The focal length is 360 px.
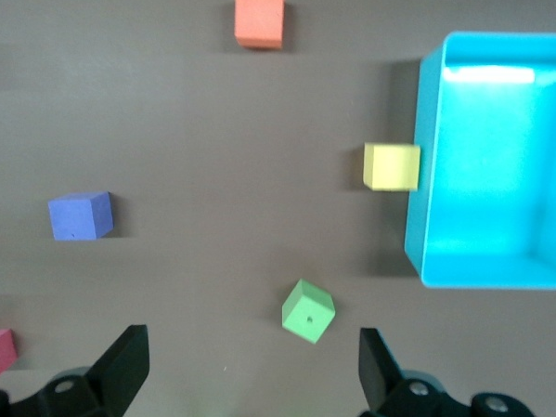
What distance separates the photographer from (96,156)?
55.0cm

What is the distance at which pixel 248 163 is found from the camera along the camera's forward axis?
0.55 metres

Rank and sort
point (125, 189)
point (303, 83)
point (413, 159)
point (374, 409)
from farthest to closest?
point (125, 189), point (303, 83), point (413, 159), point (374, 409)

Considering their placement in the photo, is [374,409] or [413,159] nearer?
[374,409]

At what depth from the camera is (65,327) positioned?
61.7 centimetres

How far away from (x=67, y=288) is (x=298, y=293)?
38.7cm

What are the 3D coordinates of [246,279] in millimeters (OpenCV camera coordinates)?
(-52, 116, 594)

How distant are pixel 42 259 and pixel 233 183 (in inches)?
13.51

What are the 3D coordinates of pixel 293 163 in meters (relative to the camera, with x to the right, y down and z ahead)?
(0.024, -0.068, 0.550)

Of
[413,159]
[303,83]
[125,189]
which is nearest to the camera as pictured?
[413,159]

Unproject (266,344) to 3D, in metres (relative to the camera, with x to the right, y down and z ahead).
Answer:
(-0.019, 0.234, 0.620)

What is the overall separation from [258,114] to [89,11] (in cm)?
27.8

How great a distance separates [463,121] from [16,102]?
67.0 centimetres

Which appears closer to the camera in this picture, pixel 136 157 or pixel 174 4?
pixel 174 4

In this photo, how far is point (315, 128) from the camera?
538 millimetres

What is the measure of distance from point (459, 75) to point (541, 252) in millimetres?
302

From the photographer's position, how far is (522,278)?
495mm

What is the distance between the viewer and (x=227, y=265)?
1.930 feet

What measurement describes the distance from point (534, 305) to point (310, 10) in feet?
1.96

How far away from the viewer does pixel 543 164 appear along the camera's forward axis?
1.776 ft

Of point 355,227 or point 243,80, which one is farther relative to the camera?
point 355,227

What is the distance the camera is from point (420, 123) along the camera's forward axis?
1.657 feet

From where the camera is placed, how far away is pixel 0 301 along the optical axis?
0.61 m
